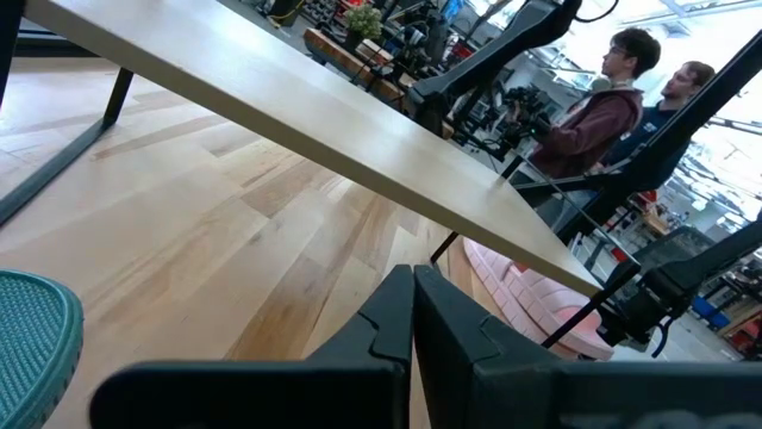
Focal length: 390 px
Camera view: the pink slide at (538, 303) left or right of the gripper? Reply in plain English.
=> Relative to my fingers, the pink slide at (538, 303) is on my right.
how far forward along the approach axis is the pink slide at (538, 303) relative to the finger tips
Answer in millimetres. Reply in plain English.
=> Along where the gripper points, the separation between its tips and the pink slide at (538, 303) is 325 mm.
